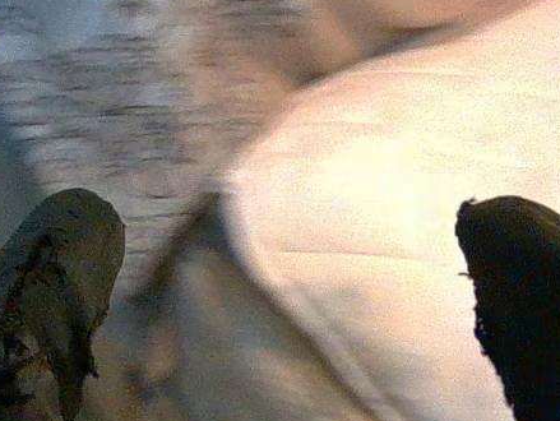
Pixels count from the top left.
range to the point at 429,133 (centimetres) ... 36.3
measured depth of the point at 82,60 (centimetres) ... 22.7
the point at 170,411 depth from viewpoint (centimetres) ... 48.2
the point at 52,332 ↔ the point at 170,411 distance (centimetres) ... 44.9
